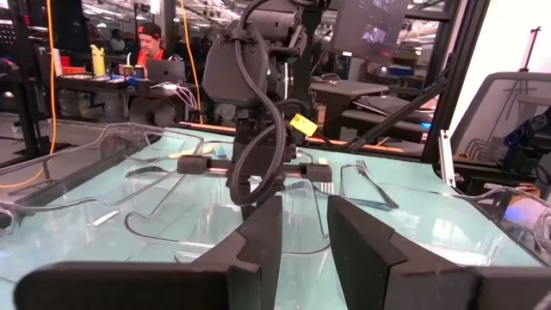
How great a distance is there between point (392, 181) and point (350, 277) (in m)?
0.611

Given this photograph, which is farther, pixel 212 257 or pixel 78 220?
pixel 78 220

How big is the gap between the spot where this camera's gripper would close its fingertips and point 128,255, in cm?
30.9

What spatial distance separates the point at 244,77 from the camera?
261 mm

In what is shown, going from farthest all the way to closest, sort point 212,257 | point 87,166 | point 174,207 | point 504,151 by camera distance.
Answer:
point 504,151 → point 87,166 → point 174,207 → point 212,257

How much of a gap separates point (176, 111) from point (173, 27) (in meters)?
1.613

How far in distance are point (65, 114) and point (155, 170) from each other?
3841mm

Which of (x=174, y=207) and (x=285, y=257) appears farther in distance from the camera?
(x=174, y=207)

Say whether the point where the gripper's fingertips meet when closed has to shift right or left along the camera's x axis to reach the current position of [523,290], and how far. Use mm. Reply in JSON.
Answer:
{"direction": "right", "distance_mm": 21}

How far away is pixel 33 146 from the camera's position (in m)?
2.574

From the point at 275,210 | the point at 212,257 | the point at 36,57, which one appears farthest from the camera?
the point at 36,57

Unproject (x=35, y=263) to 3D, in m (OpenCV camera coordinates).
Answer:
(-0.269, 0.117, 0.307)

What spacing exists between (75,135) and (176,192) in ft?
11.358

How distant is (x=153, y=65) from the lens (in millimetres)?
2301

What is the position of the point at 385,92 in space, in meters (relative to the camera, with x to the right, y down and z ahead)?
(0.553, -0.336, 1.431)

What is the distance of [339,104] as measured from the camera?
112.2 centimetres

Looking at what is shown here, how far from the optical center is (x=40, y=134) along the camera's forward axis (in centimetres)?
268.4

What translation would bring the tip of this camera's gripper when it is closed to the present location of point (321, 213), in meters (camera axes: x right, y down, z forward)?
(0.064, 0.075, 0.366)

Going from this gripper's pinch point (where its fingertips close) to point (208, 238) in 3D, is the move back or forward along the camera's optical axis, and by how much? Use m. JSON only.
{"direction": "forward", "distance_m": 0.271}

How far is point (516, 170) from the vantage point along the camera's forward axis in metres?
0.750

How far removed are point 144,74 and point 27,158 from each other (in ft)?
4.609

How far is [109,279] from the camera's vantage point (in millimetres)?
35

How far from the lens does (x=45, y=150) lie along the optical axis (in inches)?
104.52

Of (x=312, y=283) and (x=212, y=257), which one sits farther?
(x=312, y=283)

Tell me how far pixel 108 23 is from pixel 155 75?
6.199 feet

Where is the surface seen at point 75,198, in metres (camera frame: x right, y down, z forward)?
(-0.318, 0.064, 0.433)

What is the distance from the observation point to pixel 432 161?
0.749 meters
